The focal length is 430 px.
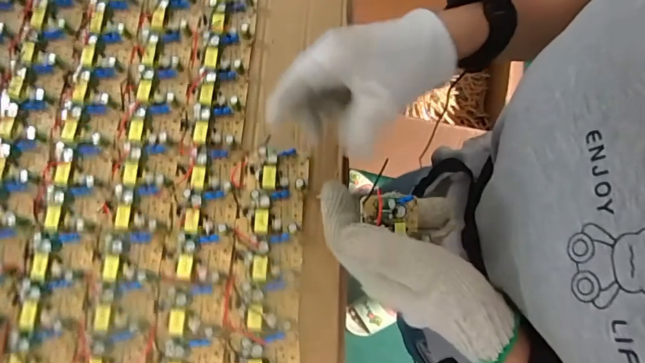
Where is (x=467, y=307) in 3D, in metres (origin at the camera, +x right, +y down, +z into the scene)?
(0.086, 0.075, 0.257)

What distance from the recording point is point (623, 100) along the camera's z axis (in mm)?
221

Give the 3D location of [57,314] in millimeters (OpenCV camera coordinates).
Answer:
(-192, 97, 315)

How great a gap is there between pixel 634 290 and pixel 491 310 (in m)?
0.075

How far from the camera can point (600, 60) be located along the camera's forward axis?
0.766ft

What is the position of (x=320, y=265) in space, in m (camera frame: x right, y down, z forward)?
(-0.001, 0.066, 0.339)

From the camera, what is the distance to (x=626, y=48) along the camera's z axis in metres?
0.221

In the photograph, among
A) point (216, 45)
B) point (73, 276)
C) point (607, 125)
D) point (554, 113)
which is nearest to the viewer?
point (607, 125)

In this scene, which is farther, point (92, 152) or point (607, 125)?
point (92, 152)

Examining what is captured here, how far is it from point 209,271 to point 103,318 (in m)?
0.078

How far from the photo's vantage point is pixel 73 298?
321mm

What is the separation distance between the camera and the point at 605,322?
0.731 ft

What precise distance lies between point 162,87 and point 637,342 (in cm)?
36.9

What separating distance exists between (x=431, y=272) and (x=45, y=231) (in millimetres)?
286

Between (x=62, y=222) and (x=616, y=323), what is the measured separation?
1.201 ft

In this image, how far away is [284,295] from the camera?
32.8 cm

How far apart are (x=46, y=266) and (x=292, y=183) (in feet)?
0.629

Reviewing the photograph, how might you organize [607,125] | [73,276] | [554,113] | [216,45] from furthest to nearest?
1. [216,45]
2. [73,276]
3. [554,113]
4. [607,125]

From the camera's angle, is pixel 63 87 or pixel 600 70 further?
pixel 63 87

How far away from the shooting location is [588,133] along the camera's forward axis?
23.8cm

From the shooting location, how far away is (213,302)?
326 mm

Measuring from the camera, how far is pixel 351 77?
281 mm
